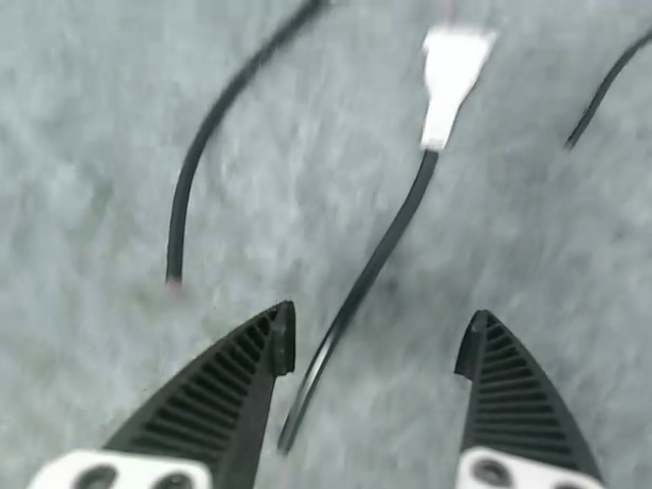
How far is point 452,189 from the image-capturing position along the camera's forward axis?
0.18 metres

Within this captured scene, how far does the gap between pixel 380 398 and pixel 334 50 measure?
13.5 cm

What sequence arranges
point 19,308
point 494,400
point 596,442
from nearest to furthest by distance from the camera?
1. point 494,400
2. point 19,308
3. point 596,442

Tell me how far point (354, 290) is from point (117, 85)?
11.4 cm

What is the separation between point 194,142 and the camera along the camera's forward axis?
168 mm

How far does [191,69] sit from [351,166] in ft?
0.23

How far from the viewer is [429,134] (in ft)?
0.59

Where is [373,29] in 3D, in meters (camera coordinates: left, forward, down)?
(-0.015, 0.180, -0.085)

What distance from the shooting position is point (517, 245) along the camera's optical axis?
0.615ft

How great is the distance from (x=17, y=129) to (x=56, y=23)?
0.04 m

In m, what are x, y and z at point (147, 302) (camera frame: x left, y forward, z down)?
(0.067, 0.165, 0.020)

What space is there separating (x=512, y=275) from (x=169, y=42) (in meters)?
0.16

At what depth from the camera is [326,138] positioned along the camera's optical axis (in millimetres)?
176

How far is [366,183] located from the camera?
0.18m

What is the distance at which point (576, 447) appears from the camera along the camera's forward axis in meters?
0.08

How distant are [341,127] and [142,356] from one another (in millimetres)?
112

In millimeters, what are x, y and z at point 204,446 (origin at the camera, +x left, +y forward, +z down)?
(23, 81, 36)

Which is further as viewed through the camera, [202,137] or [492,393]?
[202,137]

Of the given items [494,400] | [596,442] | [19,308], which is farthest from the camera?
[596,442]

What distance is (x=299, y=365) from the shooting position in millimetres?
172

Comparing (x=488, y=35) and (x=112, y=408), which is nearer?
(x=112, y=408)

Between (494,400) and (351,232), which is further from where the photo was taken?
(351,232)

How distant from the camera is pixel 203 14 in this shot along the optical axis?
17.0 cm
